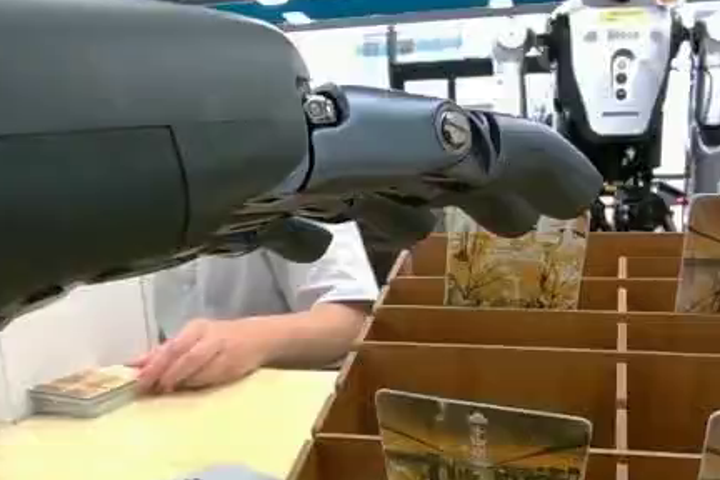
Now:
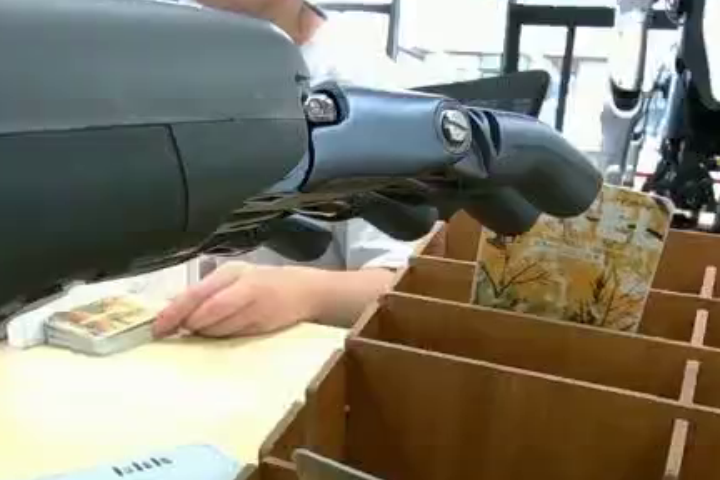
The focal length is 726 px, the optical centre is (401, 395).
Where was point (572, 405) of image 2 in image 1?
[540, 366]
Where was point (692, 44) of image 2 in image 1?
[566, 85]
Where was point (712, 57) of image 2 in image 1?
[586, 95]
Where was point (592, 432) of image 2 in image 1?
[557, 384]
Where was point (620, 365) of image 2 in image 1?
[569, 335]
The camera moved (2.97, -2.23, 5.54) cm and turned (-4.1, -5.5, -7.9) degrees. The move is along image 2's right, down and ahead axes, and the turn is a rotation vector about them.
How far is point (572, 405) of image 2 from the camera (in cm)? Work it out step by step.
Same point in image 1: (540, 366)
Lens distortion: small
Corrected for the turn = (540, 366) rotated by (4.1, 5.5, 7.9) degrees = (621, 337)
Parallax in y = 337 − 405 = -68 px
Pixels from centre = 337 − 395 = -58 px
Depth = (focal length × move down − pixels from centre × move ahead) ÷ parallax = (726 × (-2.23) − (-58) × 5.54) ÷ (-68) = (-1618.98 − (-321.32)) ÷ (-68) = -1297.66 ÷ (-68) = 19.1 cm
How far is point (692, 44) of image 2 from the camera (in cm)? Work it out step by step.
Same point in image 1: (566, 85)
Lens distortion: small
Corrected for the turn = (566, 85) rotated by (4.1, 5.5, 7.9) degrees = (696, 44)
Parallax in x = 696 − 692 = 4 px, too small to triangulate
Depth ≈ 195.2 cm
